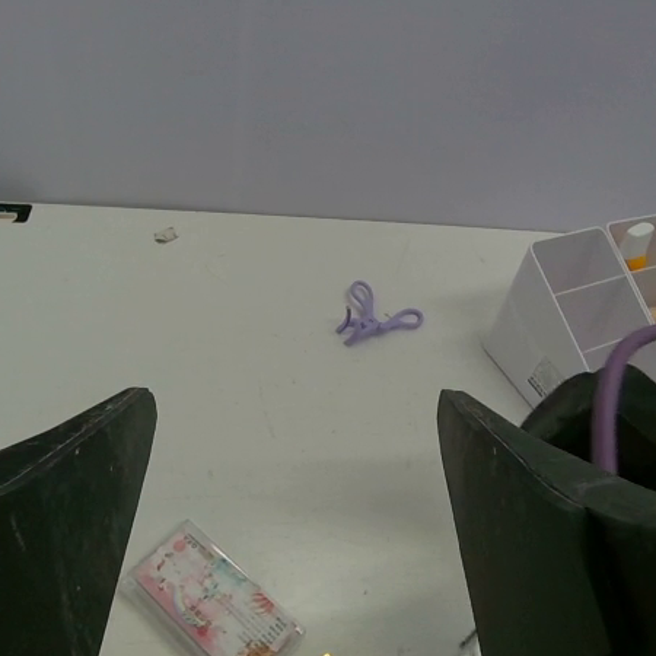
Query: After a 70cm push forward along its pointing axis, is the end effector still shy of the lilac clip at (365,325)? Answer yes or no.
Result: No.
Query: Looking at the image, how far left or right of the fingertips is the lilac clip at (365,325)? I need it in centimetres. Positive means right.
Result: +5.5
